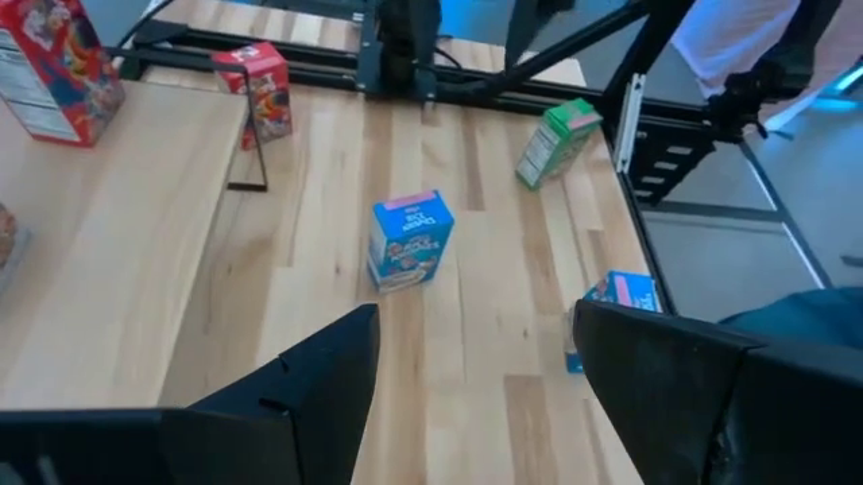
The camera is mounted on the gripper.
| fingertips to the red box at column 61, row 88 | 38 centimeters. |
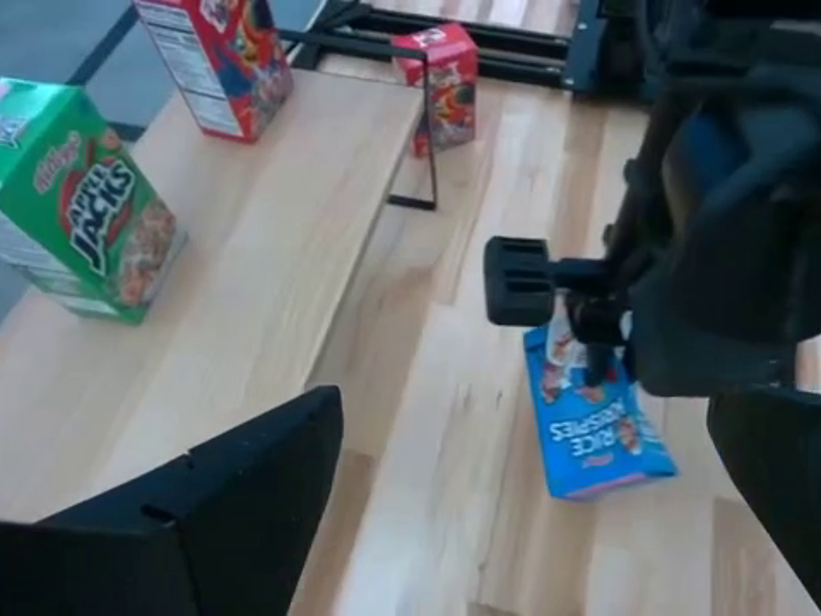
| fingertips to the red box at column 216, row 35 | 35 centimeters. |
